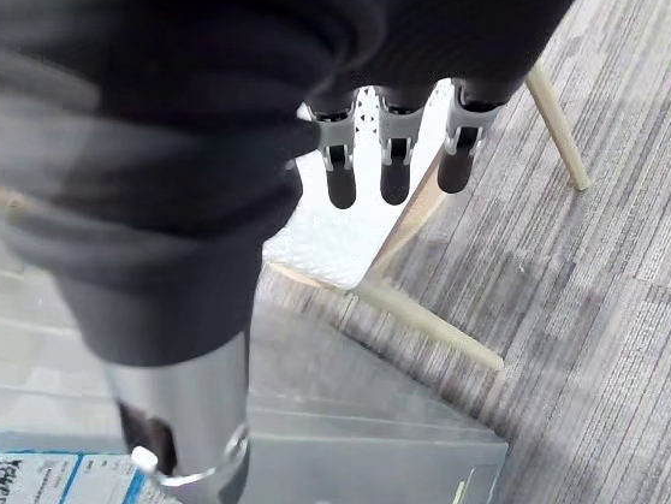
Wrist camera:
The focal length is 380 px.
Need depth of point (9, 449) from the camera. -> 168 mm
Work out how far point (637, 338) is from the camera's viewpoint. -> 504 mm
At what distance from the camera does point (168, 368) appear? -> 60 mm
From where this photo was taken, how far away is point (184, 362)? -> 60 mm
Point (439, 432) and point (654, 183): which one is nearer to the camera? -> point (439, 432)
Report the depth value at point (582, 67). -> 699 mm
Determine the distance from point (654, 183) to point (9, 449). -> 748 mm
